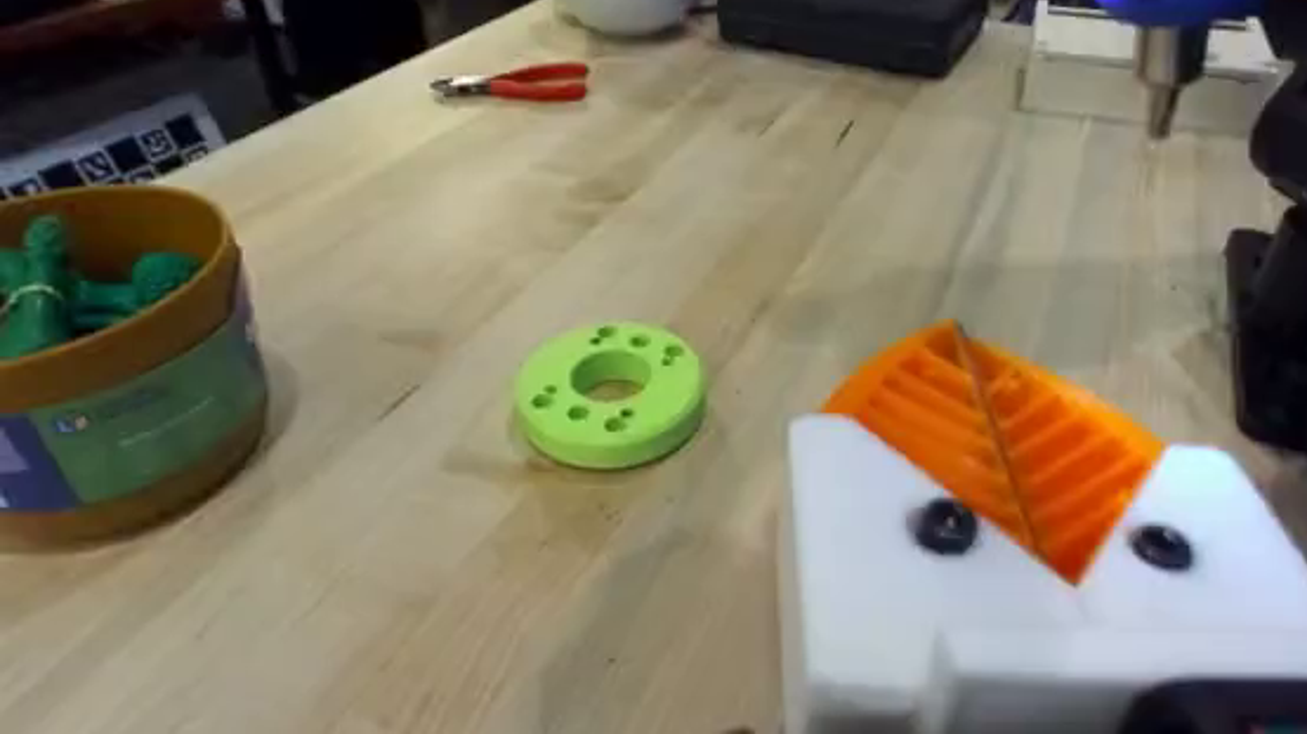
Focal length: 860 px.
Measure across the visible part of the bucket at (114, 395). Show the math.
Physical size ≈ 15.5 cm
Edges: (134, 187), (134, 532)
Size in the image = 532 − 187 = 345 px
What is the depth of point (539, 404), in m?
0.396
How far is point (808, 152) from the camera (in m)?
0.656
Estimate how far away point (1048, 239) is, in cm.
55.5
